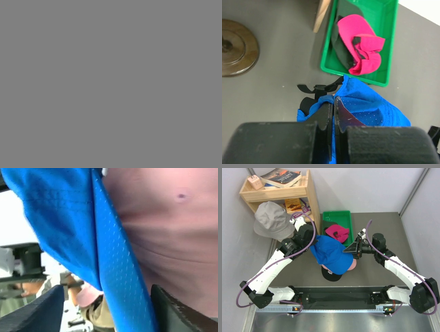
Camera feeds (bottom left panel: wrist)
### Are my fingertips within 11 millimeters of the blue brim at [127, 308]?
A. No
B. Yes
A

